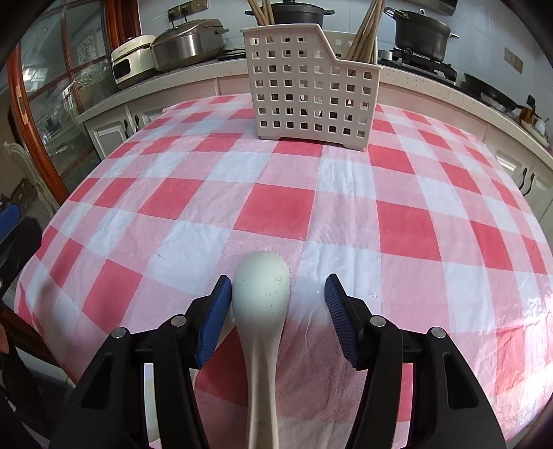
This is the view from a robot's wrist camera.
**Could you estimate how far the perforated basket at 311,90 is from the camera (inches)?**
approx. 7.6 in

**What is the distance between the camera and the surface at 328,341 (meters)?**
approx. 0.106 m

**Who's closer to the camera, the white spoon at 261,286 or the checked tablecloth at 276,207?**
the white spoon

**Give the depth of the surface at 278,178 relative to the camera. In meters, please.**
approx. 0.202 m

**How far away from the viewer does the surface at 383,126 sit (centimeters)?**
approx. 29.0 cm

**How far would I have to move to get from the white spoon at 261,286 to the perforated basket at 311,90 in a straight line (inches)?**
approx. 7.9 in

